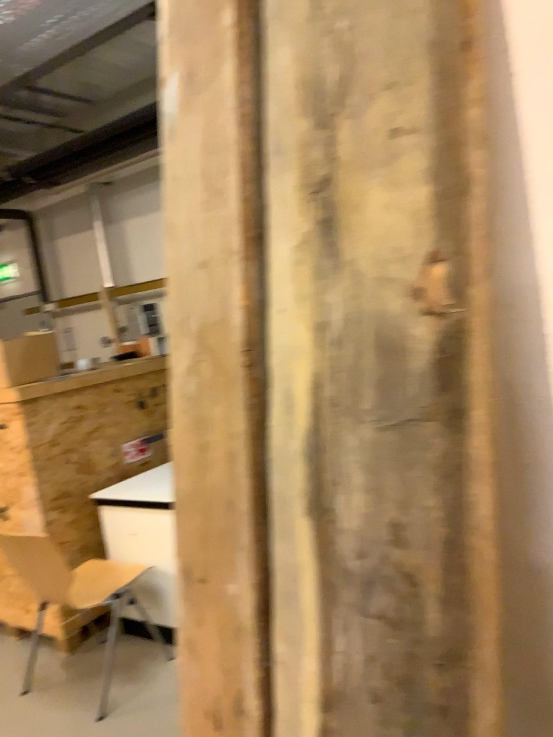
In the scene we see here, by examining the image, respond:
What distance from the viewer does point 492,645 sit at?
0.67 metres

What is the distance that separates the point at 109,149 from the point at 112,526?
2402 mm

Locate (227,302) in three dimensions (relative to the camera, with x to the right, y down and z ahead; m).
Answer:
(-0.06, -0.08, 0.84)

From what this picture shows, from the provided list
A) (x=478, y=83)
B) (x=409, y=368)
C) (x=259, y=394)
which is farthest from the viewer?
(x=259, y=394)

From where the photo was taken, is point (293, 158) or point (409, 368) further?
point (293, 158)

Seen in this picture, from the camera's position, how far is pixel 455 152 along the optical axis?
0.65 metres

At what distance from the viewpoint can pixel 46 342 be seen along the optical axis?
11.1 feet

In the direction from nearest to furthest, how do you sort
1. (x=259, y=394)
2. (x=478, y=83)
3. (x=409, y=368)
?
(x=409, y=368), (x=478, y=83), (x=259, y=394)

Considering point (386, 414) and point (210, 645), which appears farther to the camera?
point (210, 645)

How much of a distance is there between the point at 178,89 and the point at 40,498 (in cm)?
270

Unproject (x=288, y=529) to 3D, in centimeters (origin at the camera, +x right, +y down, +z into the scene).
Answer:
(2, 20, 73)

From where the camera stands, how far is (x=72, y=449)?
131 inches

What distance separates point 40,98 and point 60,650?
3.42m

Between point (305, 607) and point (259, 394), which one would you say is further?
point (259, 394)

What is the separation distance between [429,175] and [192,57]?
0.46m

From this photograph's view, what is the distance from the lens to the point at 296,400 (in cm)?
72

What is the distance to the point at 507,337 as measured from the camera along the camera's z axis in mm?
667

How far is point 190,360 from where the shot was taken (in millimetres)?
899

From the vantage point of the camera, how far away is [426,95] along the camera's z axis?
0.62 m

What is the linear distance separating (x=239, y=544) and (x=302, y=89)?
0.58m

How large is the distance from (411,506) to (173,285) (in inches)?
20.0

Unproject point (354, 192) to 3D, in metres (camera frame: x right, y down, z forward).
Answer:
(0.08, -0.18, 0.65)

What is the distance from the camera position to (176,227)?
94cm
